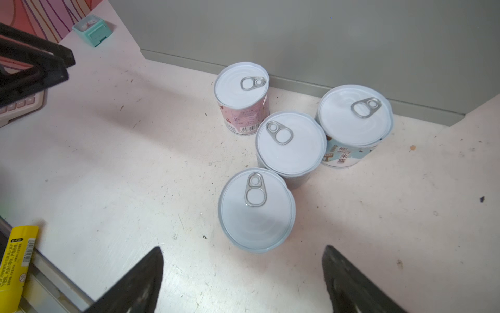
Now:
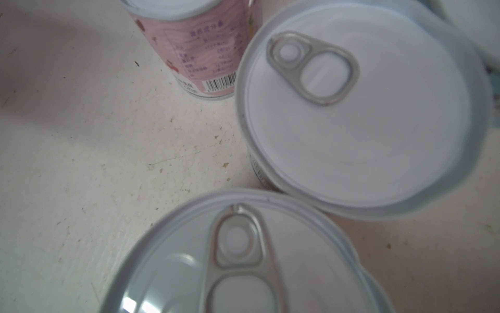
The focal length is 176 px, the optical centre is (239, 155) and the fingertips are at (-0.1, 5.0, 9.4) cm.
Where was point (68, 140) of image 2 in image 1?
[168, 148]
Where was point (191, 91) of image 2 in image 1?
[233, 130]
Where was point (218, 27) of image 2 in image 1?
[251, 111]
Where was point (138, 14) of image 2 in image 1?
[223, 105]
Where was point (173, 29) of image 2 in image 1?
[235, 111]
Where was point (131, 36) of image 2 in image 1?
[203, 99]
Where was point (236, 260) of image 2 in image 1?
[254, 185]
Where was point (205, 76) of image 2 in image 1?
[242, 125]
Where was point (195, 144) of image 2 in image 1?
[233, 155]
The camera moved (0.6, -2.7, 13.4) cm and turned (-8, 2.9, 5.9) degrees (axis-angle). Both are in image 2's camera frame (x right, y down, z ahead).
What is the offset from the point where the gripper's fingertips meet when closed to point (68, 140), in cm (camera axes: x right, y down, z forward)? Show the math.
In image 1: (168, 148)
Lens distortion: small
Corrected for the turn = (168, 148) rotated by (8, -2.9, -5.9) degrees = (155, 131)
Parallax in x = 155 - 68 = 87 px
Pixels from centre = 155 - 239 = -84 px
Depth = (focal length * move right - pixels from centre * move ahead) / parallax = (176 * 0.6 - (-84) * 13.4) / 87 = (105.6 - (-1125.6)) / 87 = 1231.2 / 87 = 14.2 cm
Right of the camera = (x - centre x) * depth / focal length = (68 - 239) * 14.2 / 176 = -13.8 cm
Down from the camera = (y - centre y) * depth / focal length = (140 - 155) * 14.2 / 176 = -1.2 cm
From the fingertips = (right, down, depth) - fingertips = (-13.8, -1.2, 14.2) - (-0.1, 5.0, 9.4) = (-13.7, -6.2, 4.8) cm
Would the fingertips close on that exact spot? no
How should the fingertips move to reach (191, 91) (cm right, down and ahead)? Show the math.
In image 1: (233, 130)
Lens distortion: small
Corrected for the turn = (233, 130) rotated by (8, -2.9, -5.9) degrees = (220, 105)
Parallax in x = 220 - 191 = 29 px
Pixels from centre = 220 - 239 = -19 px
Depth = (focal length * move right - pixels from centre * move ahead) / parallax = (176 * 0.6 - (-19) * 13.4) / 29 = (105.6 - (-254.6)) / 29 = 360.2 / 29 = 12.4 cm
Right of the camera ≈ -3.4 cm
Down from the camera ≈ -4.3 cm
From the fingertips = (right, down, depth) - fingertips = (-3.4, -4.3, 12.4) - (-0.1, 5.0, 9.4) = (-3.3, -9.3, 3.0) cm
Would the fingertips close on that exact spot? no
